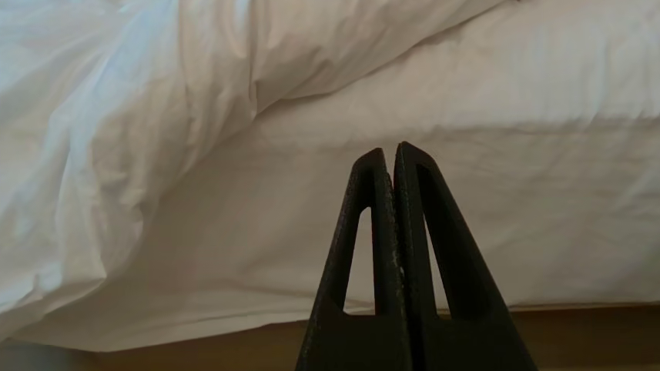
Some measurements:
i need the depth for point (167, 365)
833 millimeters
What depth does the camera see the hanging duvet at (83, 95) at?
342 millimeters
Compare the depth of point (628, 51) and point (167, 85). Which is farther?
point (628, 51)
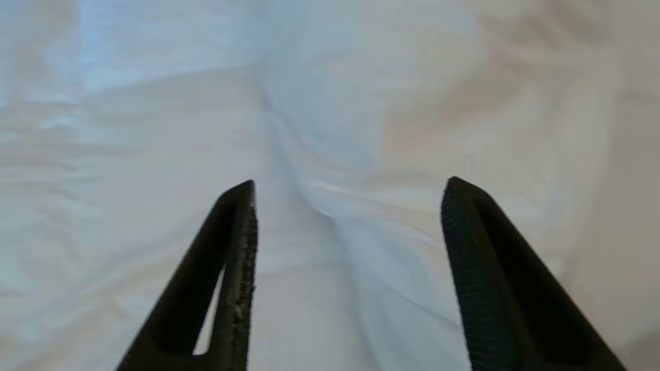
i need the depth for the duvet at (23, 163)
438 millimeters
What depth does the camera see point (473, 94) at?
395 millimeters
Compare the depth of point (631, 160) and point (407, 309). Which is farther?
point (631, 160)
